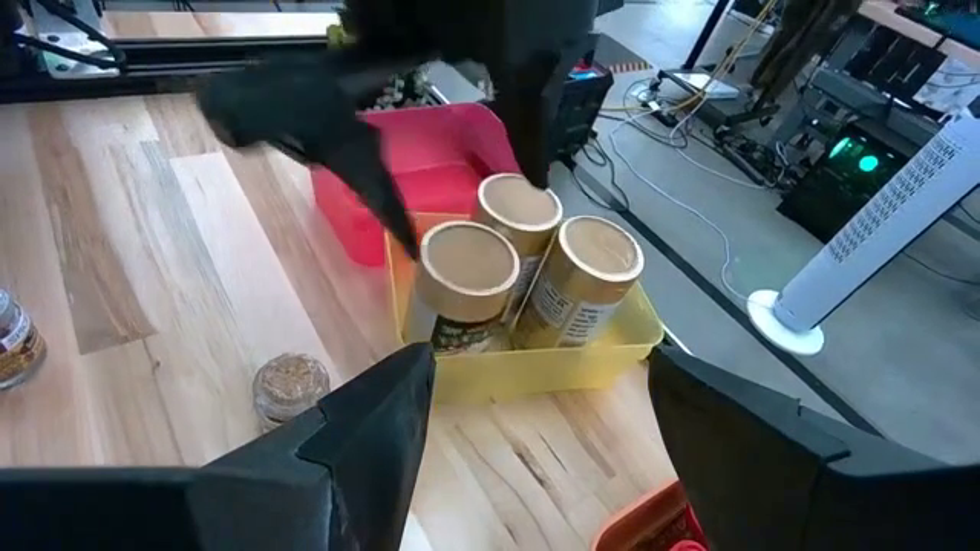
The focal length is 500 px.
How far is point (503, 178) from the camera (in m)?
0.344
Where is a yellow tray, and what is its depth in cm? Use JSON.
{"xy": [492, 375], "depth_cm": 32.8}
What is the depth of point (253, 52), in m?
0.564
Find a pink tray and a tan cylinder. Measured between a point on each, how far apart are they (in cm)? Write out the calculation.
Pink tray: pixel (447, 146), depth ≈ 50.8 cm
Tan cylinder: pixel (593, 262), depth ≈ 31.2 cm
Gap across the image ≈ 16.7 cm
Depth gap = 50.8 - 31.2 = 19.6 cm
Distance = √(gap across the image² + depth gap²) = √(16.7² + 19.6²) = 25.7 cm
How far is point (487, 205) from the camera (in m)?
0.319
